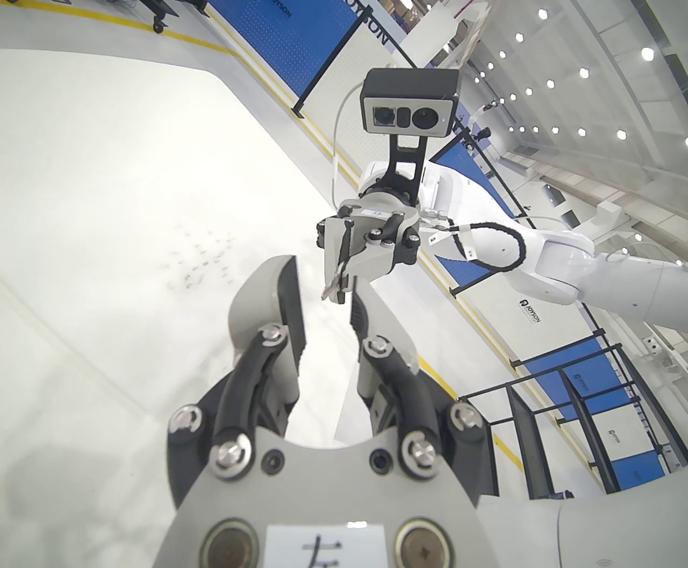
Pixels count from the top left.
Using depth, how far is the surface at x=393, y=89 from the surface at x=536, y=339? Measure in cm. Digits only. 434.7
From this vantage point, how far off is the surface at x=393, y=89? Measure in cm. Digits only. 18.9
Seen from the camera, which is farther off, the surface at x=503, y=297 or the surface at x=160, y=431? surface at x=503, y=297
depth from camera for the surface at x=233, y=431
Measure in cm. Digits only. 6.2
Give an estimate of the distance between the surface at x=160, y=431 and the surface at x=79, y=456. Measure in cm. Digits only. 5.2
